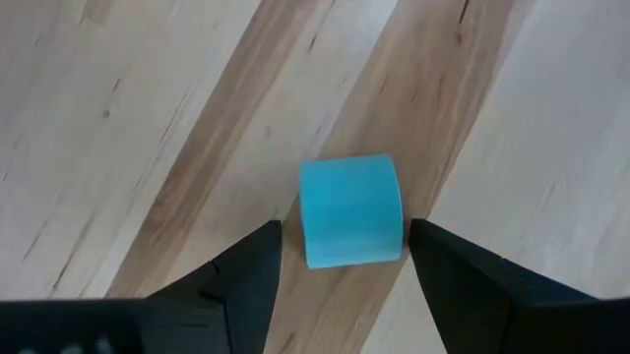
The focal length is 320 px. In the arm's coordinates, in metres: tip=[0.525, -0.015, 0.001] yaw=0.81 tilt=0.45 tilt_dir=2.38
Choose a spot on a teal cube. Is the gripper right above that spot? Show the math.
Teal cube: at (351, 210)
Going straight down, the gripper lands at: (352, 232)
Offset right in the picture ≈ -0.001 m
Offset up in the picture ≈ 0.007 m
Picture right, in the arm's axes = (cos(yaw), sin(yaw)) = (cos(0.81), sin(0.81)) = (0.689, 0.724)
Picture up, in the arm's axes = (-sin(yaw), cos(yaw)) = (-0.724, 0.689)
Move = offset right * picture right + offset up * picture up = -0.001 * (0.689, 0.724) + 0.007 * (-0.724, 0.689) = (-0.006, 0.004) m
Goal = tip + move = (0.525, -0.015) + (-0.006, 0.004) = (0.519, -0.011) m
Distance to move = sqrt((-0.006)^2 + 0.004^2) = 0.007 m
Lined up (within 0.02 m)? 0.007 < 0.02, so yes
